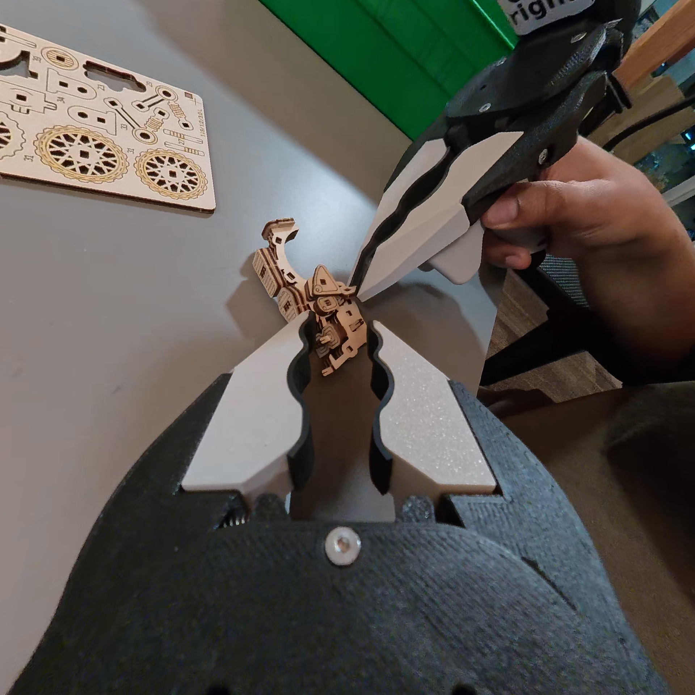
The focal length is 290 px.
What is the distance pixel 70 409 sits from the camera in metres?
0.11

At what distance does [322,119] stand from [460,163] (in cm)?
16.6

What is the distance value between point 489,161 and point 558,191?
0.04m

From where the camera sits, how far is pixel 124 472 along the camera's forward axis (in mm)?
109

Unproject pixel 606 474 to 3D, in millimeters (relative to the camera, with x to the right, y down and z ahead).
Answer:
(174, 85, 196)

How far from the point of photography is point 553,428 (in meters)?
0.24

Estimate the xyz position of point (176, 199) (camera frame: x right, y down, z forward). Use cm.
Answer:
(-9.1, -7.9, 15.5)

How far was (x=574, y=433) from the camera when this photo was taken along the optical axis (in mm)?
231

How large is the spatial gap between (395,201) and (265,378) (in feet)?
0.41

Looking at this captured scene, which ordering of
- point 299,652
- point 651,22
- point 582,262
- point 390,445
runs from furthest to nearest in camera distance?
point 651,22 → point 582,262 → point 390,445 → point 299,652

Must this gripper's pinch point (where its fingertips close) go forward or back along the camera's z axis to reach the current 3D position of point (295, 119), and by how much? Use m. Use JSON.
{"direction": "forward", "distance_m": 0.079}

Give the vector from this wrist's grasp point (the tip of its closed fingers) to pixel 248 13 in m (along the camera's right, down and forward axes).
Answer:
(-0.085, -0.270, 0.096)

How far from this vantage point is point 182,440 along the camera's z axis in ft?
0.24

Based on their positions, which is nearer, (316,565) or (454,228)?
(316,565)

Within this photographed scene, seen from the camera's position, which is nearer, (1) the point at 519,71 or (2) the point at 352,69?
(1) the point at 519,71

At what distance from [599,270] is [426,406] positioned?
0.24 metres

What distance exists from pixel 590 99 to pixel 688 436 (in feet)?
0.67

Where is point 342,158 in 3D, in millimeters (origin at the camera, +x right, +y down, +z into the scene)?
(-4, -158, 244)

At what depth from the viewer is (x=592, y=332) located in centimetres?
30.8

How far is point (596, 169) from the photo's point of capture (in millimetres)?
164

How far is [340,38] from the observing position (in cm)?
26.4

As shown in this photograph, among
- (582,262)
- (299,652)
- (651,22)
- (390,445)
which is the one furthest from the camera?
(651,22)

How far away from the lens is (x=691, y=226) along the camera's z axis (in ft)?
11.64

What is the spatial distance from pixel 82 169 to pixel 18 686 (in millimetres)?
182

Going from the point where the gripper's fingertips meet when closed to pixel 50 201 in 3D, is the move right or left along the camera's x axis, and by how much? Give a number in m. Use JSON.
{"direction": "left", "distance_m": 0.131}

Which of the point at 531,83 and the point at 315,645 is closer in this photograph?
the point at 315,645

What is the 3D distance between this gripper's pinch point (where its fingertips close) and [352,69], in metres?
0.28
